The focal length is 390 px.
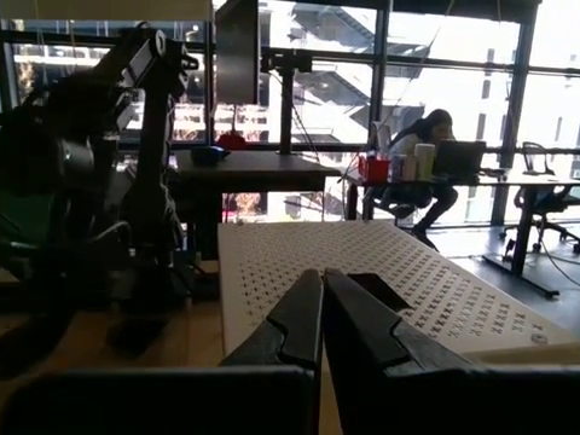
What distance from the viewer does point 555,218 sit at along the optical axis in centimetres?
399.7

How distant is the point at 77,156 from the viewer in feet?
1.227

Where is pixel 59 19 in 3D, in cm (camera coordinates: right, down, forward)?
(-168.5, -144.6, 282.4)

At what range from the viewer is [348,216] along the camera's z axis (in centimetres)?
253.0

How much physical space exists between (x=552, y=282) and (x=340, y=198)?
1736mm

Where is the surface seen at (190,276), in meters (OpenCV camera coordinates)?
(-0.164, 0.096, 0.641)

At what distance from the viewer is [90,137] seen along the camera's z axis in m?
0.400

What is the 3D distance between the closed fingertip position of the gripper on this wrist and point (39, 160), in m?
0.322

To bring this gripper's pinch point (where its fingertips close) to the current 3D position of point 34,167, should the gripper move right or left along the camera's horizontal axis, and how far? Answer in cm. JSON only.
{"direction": "left", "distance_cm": 22.8}

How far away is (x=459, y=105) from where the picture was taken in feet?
12.112

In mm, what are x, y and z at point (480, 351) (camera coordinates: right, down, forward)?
(114, 80, 232)

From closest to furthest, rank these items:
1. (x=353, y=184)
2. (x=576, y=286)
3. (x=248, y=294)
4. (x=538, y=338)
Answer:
(x=538, y=338)
(x=248, y=294)
(x=353, y=184)
(x=576, y=286)

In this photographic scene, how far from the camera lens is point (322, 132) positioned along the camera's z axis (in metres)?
3.543

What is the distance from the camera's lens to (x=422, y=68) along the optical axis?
11.680 ft

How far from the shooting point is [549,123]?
3894 mm

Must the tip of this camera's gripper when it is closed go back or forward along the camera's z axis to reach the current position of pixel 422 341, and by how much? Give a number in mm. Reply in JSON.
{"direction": "back", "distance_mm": 43}

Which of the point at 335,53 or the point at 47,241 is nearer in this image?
the point at 47,241

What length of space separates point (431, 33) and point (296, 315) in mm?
4028

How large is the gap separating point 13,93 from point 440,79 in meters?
3.557

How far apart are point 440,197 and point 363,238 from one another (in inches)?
115.40

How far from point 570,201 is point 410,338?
418.7 cm

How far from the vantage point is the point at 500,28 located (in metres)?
3.584

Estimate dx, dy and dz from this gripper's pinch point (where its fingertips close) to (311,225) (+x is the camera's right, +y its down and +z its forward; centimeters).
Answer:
(1.7, -0.8, 39.6)

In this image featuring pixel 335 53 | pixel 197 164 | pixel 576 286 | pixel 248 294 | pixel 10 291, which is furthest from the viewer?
pixel 335 53

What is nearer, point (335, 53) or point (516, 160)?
point (335, 53)

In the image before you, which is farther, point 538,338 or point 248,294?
point 248,294

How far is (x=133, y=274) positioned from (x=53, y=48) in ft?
9.941
